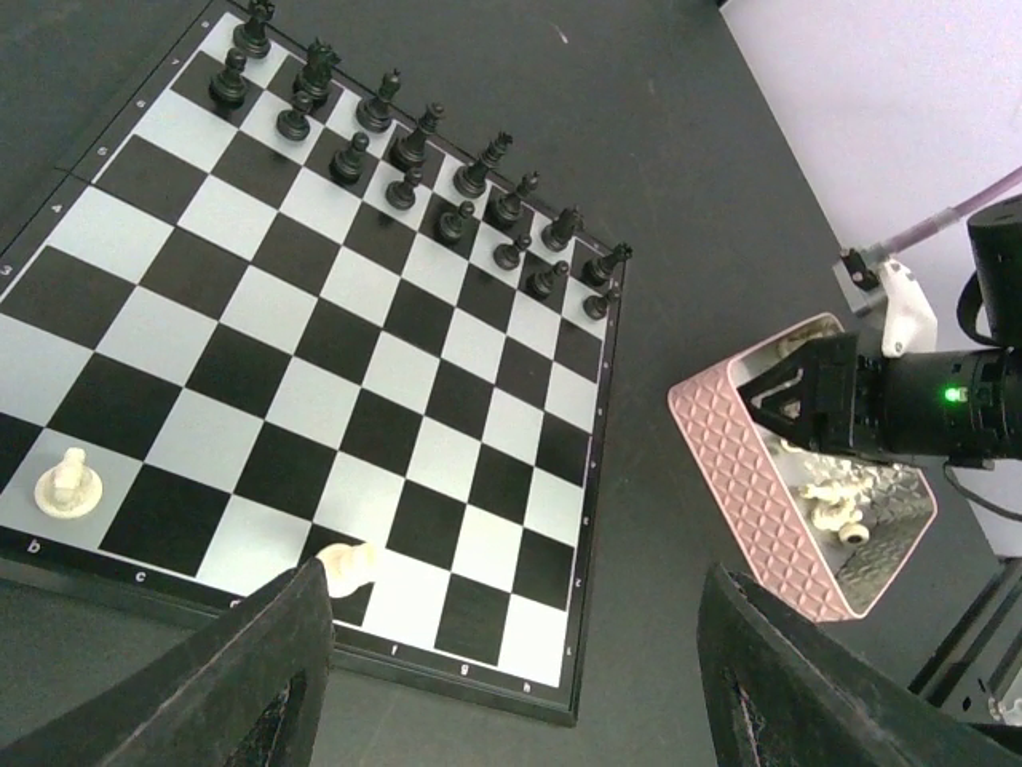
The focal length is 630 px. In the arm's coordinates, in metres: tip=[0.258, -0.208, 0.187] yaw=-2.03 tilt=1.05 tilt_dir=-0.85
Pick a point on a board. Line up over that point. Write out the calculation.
Board: pixel (285, 376)
Spot straight below the gripper: (262, 663)
Offset right in the image ≈ -0.012 m, after correcting for the viewing angle (in raw pixels, the point is right of the landing spot)
Offset up in the image ≈ 0.108 m
Image right, in the arm's axes = (cos(yaw), sin(yaw)) = (cos(-2.03), sin(-2.03)) = (-0.443, -0.896)
Image up, in the arm's axes = (-sin(yaw), cos(yaw)) = (0.896, -0.443)
Move = offset right × image right + offset up × image up = -0.012 × (-0.443, -0.896) + 0.108 × (0.896, -0.443) = (0.102, -0.037) m
New position = tip + move = (0.258, -0.208) + (0.102, -0.037) = (0.360, -0.245) m
Length of the move = √(0.102² + (-0.037)²) = 0.109 m
Already lined up (within 0.02 m)? 0.109 ≥ 0.02, so no
